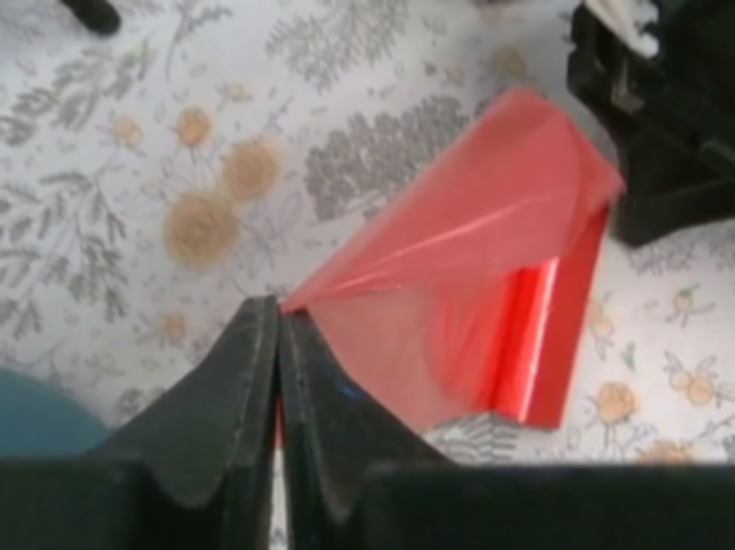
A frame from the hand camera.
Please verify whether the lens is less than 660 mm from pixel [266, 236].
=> Yes
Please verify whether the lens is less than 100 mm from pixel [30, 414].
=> No
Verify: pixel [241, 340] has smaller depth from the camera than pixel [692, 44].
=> Yes
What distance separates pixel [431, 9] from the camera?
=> 415 mm
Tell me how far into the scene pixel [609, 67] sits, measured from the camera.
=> 296 mm
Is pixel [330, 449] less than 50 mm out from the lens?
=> No
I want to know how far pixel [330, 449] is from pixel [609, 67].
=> 250 mm
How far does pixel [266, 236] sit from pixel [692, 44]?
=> 218 mm
